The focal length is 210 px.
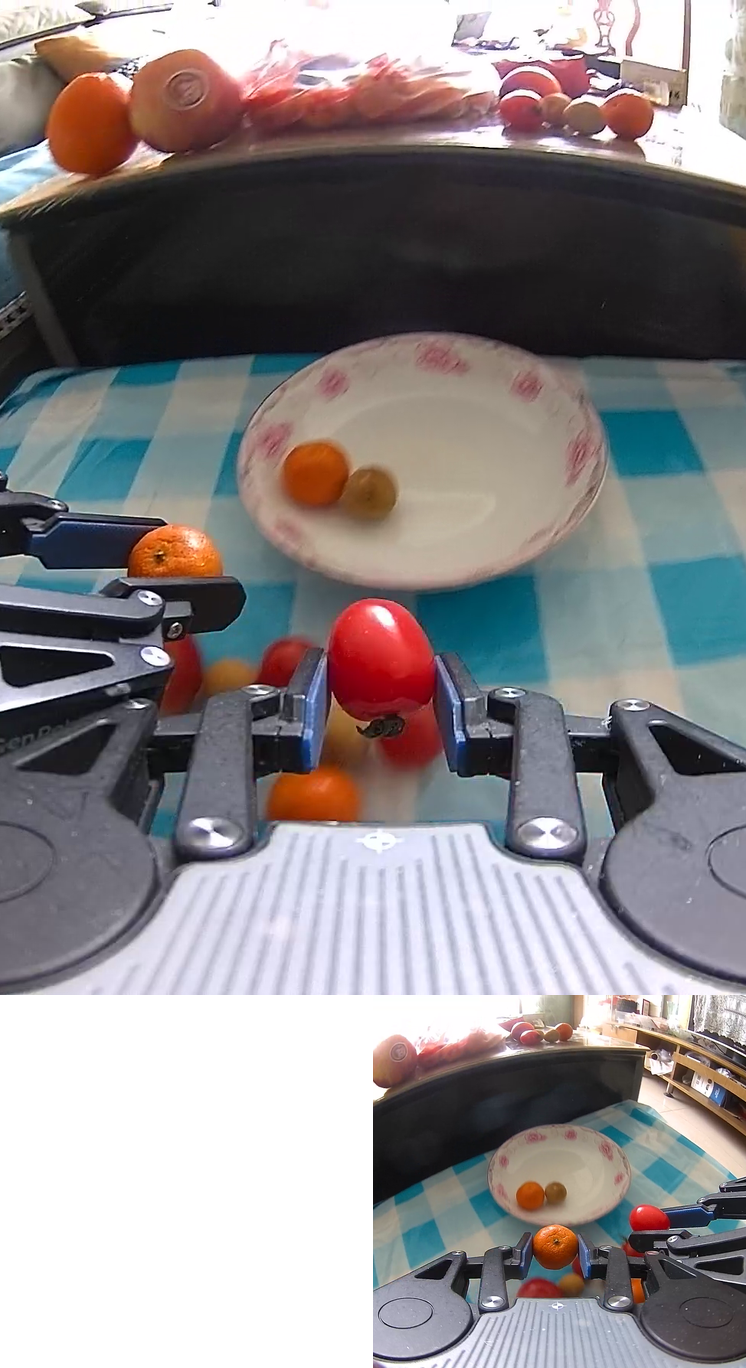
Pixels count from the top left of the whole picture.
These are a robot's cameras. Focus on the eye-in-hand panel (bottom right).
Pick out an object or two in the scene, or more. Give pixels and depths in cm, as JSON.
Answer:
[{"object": "flowered bowl", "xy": [612, 1156], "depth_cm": 29.6}, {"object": "checked cloth", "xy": [414, 1213], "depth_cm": 25.2}]

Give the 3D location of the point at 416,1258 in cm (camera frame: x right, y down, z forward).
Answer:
(-17.4, 9.3, 20.6)

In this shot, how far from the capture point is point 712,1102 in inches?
36.03

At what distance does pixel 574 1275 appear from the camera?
19.1 centimetres

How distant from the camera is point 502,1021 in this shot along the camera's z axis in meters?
0.415

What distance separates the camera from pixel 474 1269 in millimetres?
91

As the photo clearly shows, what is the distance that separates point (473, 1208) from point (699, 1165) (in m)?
0.356

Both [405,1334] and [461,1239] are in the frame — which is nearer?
[405,1334]

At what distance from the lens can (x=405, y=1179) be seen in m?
0.286

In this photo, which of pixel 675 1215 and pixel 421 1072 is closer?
pixel 675 1215

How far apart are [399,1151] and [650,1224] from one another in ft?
1.133

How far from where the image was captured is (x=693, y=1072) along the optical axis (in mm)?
986

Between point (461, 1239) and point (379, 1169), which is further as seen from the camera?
point (379, 1169)

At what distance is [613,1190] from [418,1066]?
35.6 cm

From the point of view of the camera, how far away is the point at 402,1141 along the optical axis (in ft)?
0.841

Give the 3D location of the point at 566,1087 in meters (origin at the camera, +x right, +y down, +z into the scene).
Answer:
(0.012, -0.163, 0.346)

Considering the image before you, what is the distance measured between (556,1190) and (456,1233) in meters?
0.136

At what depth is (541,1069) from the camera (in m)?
0.302
